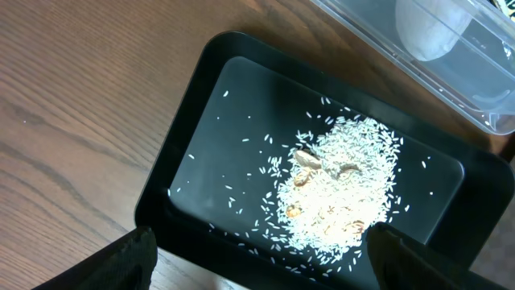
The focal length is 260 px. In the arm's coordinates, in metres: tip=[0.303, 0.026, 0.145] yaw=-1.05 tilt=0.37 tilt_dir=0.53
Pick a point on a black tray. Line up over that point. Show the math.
Black tray: at (276, 88)
Spot straight below the gripper: (258, 167)
Gap right in the image ≈ 0.015 m
Gap up in the image ≈ 0.074 m
Image right, in the arm's axes = (cos(yaw), sin(yaw)) = (cos(-1.05), sin(-1.05)) = (0.498, -0.867)
Image up, in the arm's axes = (-sin(yaw), cos(yaw)) = (0.867, 0.498)
Move = gap right × image right + gap up × image up = 0.015 × (0.498, -0.867) + 0.074 × (0.867, 0.498) = (0.072, 0.024) m
Target = tip + move = (0.303, 0.026) + (0.072, 0.024) = (0.375, 0.050) m
Distance to move = √(0.072² + 0.024²) = 0.076 m
Lined up before moving (within 0.02 m)? 0.076 ≥ 0.02, so no
